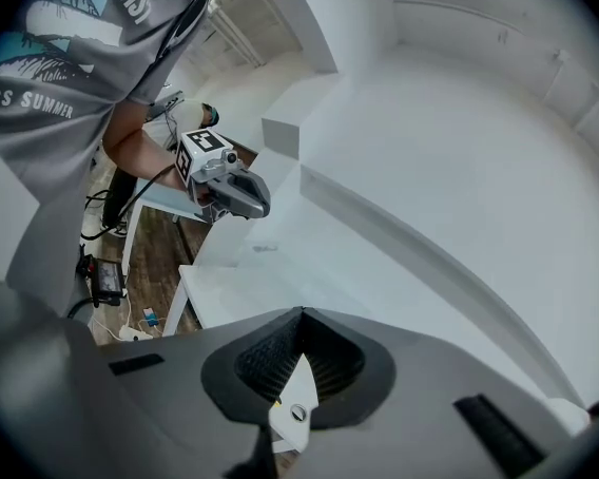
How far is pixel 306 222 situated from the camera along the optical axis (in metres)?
1.01

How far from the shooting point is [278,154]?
974 millimetres

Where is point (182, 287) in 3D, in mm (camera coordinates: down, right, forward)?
(219, -526, 614)

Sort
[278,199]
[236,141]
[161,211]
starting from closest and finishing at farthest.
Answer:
[278,199], [236,141], [161,211]

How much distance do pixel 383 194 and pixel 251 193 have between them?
0.64 meters

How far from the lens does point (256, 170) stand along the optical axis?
3.423 ft

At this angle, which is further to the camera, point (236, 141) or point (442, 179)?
point (236, 141)

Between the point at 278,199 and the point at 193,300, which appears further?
the point at 278,199

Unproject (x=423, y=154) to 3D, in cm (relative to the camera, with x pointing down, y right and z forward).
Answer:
(-41.0, 60.0, 59.7)

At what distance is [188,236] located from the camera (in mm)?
1757

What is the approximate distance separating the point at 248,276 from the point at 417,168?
102.6 cm

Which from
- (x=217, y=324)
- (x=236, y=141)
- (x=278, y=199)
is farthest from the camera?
(x=236, y=141)

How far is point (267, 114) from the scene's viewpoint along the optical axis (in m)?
0.89

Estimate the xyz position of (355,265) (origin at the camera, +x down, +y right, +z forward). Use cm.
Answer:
(14.2, 30.7, 83.3)

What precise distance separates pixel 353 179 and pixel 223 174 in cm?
67.2

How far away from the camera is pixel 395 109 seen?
0.67 m

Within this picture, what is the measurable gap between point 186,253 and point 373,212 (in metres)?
2.00

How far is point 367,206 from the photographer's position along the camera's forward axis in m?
0.80

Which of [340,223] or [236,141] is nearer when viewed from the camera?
[340,223]

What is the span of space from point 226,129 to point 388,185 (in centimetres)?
187.5

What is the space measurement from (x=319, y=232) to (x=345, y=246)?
0.18m

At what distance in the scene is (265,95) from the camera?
1.34m

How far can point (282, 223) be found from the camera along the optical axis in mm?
1088
